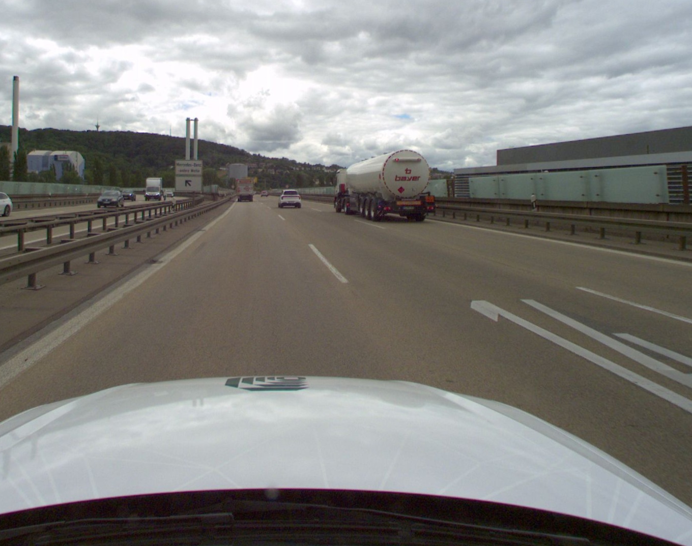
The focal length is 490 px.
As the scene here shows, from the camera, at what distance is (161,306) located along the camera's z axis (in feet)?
21.2

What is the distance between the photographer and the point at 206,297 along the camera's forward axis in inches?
280

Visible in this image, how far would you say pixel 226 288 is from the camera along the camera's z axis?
775cm

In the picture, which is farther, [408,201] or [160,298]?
[408,201]

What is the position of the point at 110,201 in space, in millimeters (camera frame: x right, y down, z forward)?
(-20102, -5743, 38834)

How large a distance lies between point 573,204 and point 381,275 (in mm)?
11792

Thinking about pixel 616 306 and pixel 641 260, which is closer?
pixel 616 306

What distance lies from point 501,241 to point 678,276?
19.5 feet

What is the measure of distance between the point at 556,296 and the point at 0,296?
769cm

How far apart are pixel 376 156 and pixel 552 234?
12.8 m

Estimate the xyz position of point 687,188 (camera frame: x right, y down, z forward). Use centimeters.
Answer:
(852, -227, 1424)

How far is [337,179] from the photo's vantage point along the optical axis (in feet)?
116

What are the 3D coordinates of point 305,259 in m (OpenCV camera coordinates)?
(-0.99, -0.31, 11.16)

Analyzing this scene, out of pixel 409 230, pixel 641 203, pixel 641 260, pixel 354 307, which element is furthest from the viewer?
pixel 409 230

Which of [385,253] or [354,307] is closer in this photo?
[354,307]

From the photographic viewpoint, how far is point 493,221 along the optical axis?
22103 millimetres

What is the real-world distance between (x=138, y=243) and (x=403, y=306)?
356 inches

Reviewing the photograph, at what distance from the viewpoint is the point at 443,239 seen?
15.9 meters

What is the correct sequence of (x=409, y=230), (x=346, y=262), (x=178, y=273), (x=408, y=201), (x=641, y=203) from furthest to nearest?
(x=408, y=201) → (x=409, y=230) → (x=641, y=203) → (x=346, y=262) → (x=178, y=273)

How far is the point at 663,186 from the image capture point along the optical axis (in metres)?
14.9

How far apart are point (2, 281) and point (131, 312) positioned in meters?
1.56

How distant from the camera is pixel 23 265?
19.3ft

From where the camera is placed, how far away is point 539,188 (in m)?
20.4
